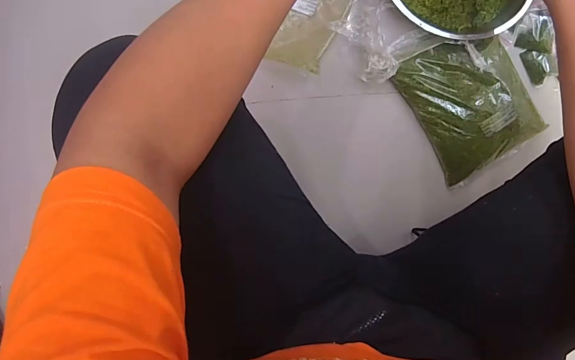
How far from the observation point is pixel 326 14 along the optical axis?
21.27 inches

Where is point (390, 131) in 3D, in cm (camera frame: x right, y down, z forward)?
(15.9, -7.6, 59.9)

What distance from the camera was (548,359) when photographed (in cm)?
36.3

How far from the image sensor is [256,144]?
37.8 cm

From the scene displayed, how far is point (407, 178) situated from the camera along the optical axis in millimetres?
611

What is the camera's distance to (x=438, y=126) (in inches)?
21.19

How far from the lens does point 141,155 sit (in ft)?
0.734

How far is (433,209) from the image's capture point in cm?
61.3

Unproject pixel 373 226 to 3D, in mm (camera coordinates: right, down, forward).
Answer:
(140, 76, 635)

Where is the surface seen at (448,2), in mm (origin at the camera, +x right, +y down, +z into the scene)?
(215, -253, 484)

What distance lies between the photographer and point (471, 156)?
54.4 centimetres

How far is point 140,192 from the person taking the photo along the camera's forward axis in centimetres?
20.9
